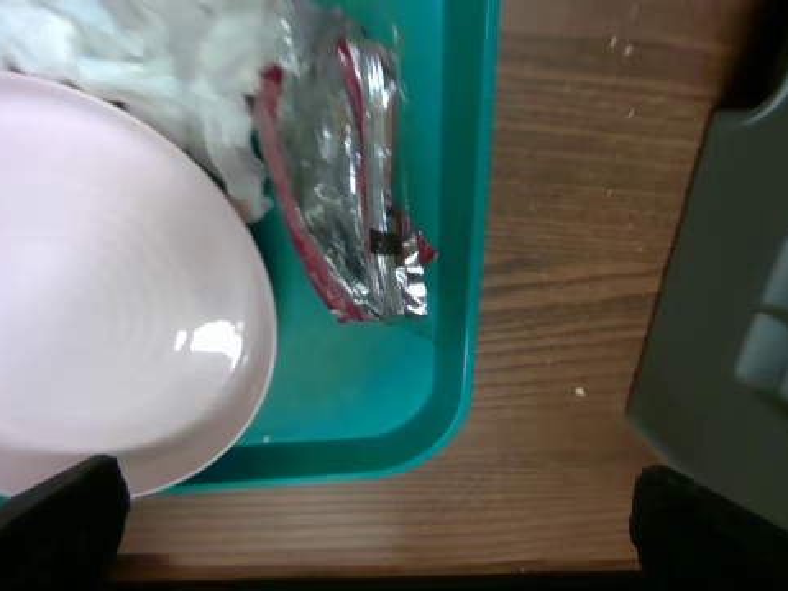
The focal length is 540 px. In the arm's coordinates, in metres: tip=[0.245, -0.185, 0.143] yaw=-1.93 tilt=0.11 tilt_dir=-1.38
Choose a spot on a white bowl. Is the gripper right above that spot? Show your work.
White bowl: pixel (68, 322)
Where the gripper would land: (351, 284)
Error right in the picture ≈ -0.121 m
Error up in the picture ≈ -0.031 m
Picture right, in the arm's axes = (cos(yaw), sin(yaw)) = (cos(-1.93), sin(-1.93)) = (-0.352, -0.936)
Picture up, in the arm's axes = (-sin(yaw), cos(yaw)) = (0.936, -0.352)
Move = error right × picture right + error up × picture up = -0.121 × (-0.352, -0.936) + (-0.031) × (0.936, -0.352) = (0.014, 0.124) m
Goal = tip + move = (0.245, -0.185) + (0.014, 0.124) = (0.259, -0.061) m
Length of the move = √(0.014² + 0.124²) = 0.125 m
Lined up (within 0.02 m)? 0.125 ≥ 0.02, so no
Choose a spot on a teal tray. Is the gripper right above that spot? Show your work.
Teal tray: pixel (363, 412)
Where the gripper would land: (351, 284)
Error right in the picture ≈ 0.008 m
Error up in the picture ≈ -0.087 m
Picture right, in the arm's axes = (cos(yaw), sin(yaw)) = (cos(-1.93), sin(-1.93)) = (-0.352, -0.936)
Picture up, in the arm's axes = (-sin(yaw), cos(yaw)) = (0.936, -0.352)
Move = error right × picture right + error up × picture up = 0.008 × (-0.352, -0.936) + (-0.087) × (0.936, -0.352) = (-0.084, 0.023) m
Goal = tip + move = (0.245, -0.185) + (-0.084, 0.023) = (0.161, -0.162) m
Length of the move = √((-0.084)² + 0.023²) = 0.087 m
Lined up (within 0.02 m)? 0.087 ≥ 0.02, so no
